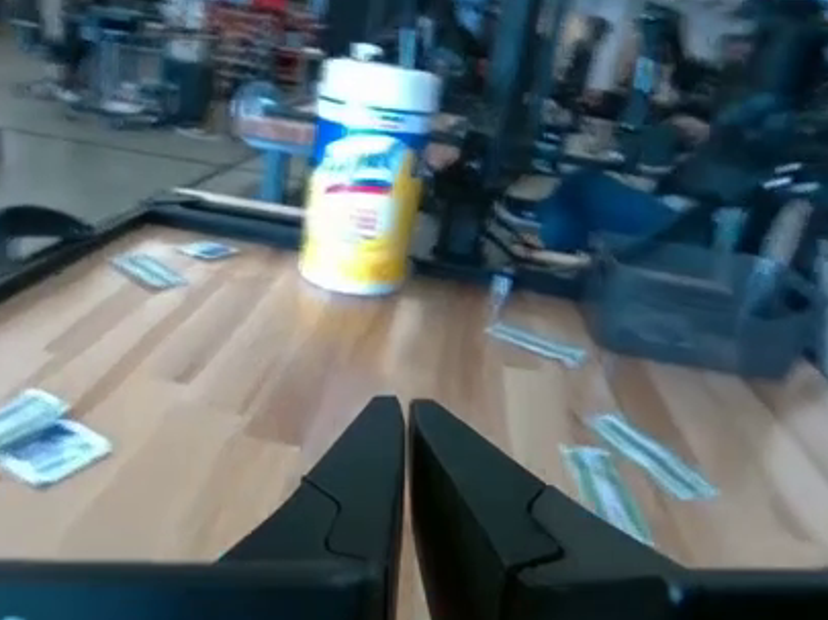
- For a straight-on approach to the narrow pale greenish strip packet located at column 642, row 449, what lateral and vertical repositioning does the gripper need first? Tell me briefly.
- Slide 19.1 centimetres to the right and 18.7 centimetres down.
- How far away along the pointing direction is the narrow pale greenish strip packet located at column 642, row 449 from the gripper fingertips? Tell me briefly.
- Close to 30.8 centimetres.
